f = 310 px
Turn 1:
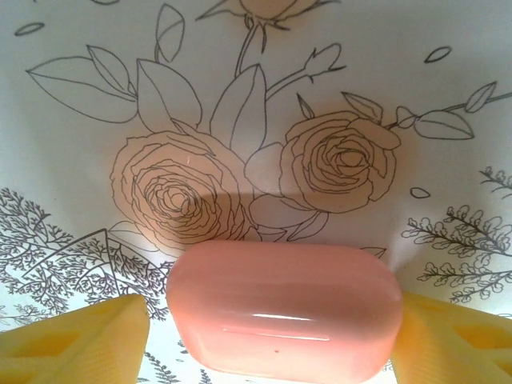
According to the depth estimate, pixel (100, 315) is 7.5 cm from the camera.
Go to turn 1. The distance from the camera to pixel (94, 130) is 7.6 cm.
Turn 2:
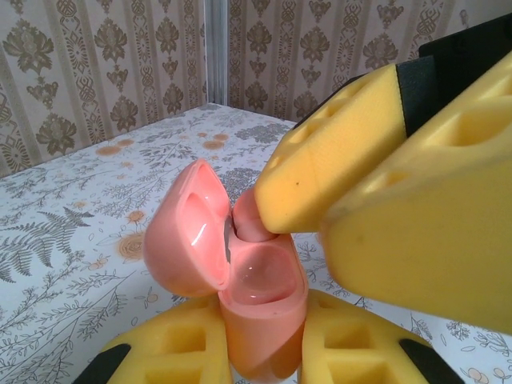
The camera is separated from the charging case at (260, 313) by 6.5 cm.
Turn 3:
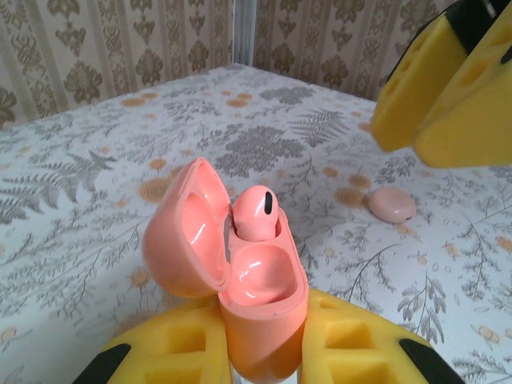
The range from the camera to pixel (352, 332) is 6.9 cm.
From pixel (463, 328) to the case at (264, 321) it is 25.0 cm.
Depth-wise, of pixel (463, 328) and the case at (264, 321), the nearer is the case at (264, 321).
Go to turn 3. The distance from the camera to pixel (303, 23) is 71.1 cm.
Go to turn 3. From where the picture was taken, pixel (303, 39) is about 73.0 cm away.
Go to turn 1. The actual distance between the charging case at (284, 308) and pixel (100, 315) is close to 4.5 cm.
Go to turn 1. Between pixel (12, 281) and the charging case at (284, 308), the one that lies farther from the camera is pixel (12, 281).
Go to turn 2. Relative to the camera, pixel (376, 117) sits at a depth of 9.8 cm.
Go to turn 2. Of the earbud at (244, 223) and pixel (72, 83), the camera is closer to the earbud at (244, 223).
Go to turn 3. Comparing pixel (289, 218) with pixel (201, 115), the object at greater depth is pixel (201, 115).
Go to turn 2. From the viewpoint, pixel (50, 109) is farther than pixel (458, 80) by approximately 40.9 cm.
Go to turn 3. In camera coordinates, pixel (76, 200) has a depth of 32.4 cm.
